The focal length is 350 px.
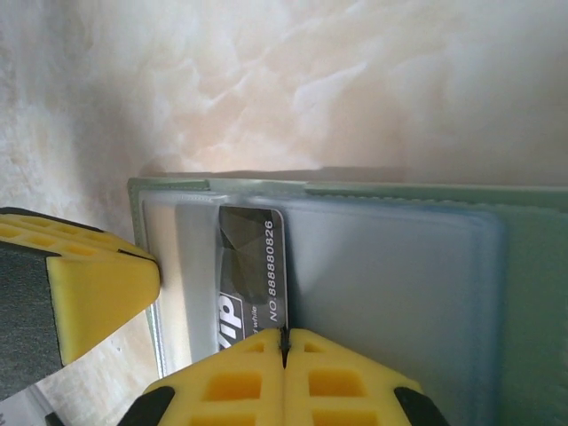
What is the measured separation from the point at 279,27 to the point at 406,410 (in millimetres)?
88

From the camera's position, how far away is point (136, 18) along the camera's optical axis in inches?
5.06

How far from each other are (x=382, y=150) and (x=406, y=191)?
0.011m

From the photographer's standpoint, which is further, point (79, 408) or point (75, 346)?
point (79, 408)

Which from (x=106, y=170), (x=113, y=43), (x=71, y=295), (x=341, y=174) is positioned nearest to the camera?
(x=341, y=174)

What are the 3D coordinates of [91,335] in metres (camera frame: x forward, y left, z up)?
(0.115, 0.064, -0.039)

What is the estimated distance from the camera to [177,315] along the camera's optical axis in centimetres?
14.5

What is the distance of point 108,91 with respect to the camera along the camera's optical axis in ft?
0.510

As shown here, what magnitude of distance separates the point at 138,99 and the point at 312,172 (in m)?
0.091

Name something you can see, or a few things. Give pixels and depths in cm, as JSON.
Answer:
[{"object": "dark grey-black credit card", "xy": [250, 253], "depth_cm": 10.2}]

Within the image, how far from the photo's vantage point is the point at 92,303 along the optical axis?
11.5 centimetres

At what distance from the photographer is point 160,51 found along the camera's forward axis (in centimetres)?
12.3

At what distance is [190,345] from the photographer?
0.143 metres

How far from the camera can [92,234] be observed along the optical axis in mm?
145

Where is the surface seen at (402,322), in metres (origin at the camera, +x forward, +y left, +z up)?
(0.077, -0.026, -0.023)

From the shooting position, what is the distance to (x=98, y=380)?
0.891 ft

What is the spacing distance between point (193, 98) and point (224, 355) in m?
0.083

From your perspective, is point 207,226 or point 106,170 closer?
point 207,226
